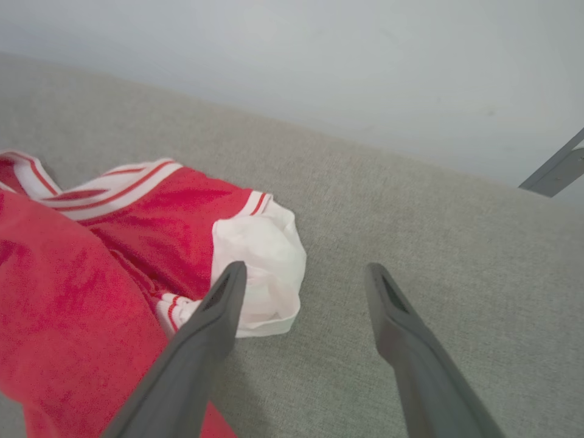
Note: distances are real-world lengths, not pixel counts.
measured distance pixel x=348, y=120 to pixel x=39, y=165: 330 mm
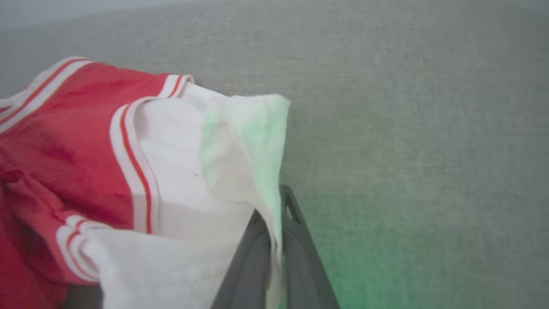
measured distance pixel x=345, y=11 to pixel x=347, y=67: 64 mm
